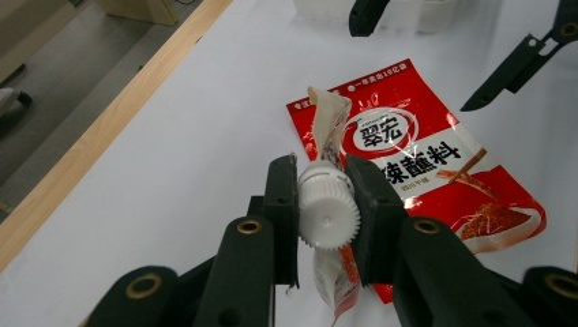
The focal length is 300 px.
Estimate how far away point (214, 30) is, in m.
0.471
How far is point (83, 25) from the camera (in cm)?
176.7
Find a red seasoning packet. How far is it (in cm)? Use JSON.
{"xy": [454, 187], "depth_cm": 26.0}
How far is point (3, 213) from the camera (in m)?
1.159
